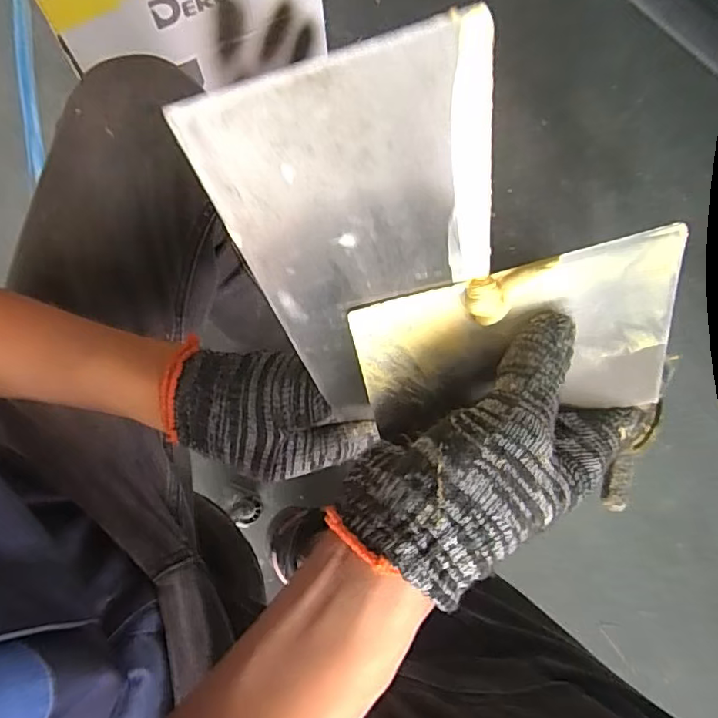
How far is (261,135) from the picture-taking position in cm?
15.7

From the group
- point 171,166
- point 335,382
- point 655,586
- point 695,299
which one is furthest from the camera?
point 695,299

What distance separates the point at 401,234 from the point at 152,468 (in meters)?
0.32

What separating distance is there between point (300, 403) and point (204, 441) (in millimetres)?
62

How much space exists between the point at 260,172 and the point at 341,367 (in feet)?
0.38

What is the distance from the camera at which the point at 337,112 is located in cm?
15.7

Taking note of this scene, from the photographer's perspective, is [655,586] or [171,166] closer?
[171,166]

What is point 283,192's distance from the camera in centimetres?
17.5

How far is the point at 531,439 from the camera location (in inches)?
7.67

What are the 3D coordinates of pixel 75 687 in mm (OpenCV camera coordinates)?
(-113, 131, 220)

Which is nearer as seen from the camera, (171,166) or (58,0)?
(171,166)

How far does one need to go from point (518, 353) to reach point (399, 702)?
0.26 m

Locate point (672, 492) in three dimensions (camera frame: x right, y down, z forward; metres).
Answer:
(0.433, 0.184, 0.759)

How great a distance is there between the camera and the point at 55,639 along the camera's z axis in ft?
0.73

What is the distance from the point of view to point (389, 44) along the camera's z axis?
0.467ft

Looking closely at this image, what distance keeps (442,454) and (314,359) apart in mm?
82

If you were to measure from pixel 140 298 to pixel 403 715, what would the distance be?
1.131 ft

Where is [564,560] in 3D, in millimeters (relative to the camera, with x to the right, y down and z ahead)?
(273, 268, 731)

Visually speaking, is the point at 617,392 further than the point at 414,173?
Yes

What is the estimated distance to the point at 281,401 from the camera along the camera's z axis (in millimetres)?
293

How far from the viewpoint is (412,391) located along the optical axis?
0.24 m

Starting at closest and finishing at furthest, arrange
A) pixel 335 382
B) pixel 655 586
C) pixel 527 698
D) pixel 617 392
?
pixel 617 392 → pixel 335 382 → pixel 527 698 → pixel 655 586

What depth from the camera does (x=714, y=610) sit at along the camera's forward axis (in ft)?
2.32
